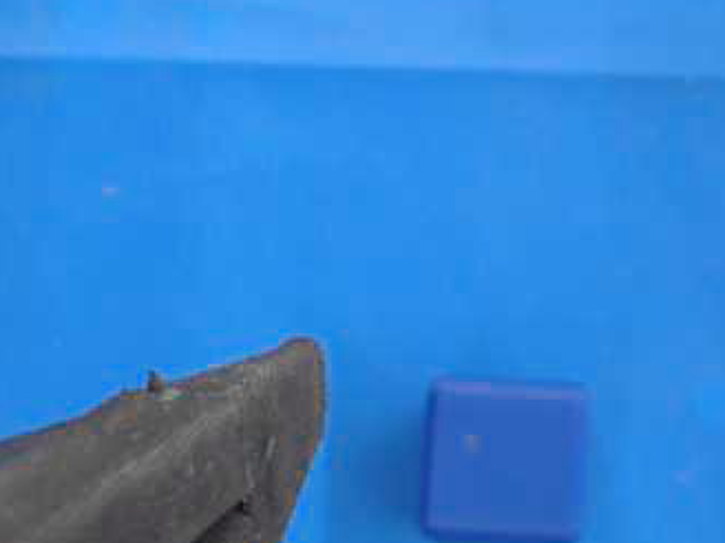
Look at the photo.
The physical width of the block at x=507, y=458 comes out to 4.0 cm.
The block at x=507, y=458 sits 33.7 cm from the camera.
